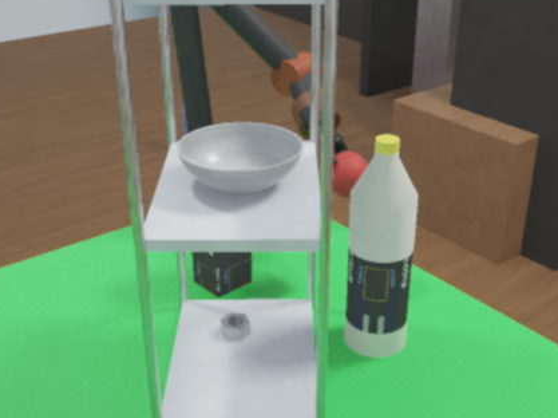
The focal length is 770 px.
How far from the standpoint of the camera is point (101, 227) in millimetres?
2883

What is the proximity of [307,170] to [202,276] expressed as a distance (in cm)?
33.7

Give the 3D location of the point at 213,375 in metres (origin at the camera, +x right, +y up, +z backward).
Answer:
(-0.087, -0.221, -1.020)

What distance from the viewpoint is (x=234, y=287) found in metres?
1.227

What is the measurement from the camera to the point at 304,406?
38.04 inches

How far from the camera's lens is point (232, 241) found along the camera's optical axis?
0.816 meters

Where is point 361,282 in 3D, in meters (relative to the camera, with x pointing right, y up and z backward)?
(0.112, -0.098, -1.031)

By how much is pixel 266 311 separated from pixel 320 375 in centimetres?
27.4

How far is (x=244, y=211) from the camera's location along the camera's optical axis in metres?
0.874

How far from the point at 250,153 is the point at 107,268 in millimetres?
433

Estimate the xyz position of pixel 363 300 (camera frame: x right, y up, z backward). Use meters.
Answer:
(0.115, -0.125, -1.043)

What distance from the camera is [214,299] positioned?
1.209 metres

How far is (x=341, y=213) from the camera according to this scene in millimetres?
2974

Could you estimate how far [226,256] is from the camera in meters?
1.191

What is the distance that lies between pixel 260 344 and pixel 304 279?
0.681ft

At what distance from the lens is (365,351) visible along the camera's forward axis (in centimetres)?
107.7

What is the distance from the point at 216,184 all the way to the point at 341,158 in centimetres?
31.8
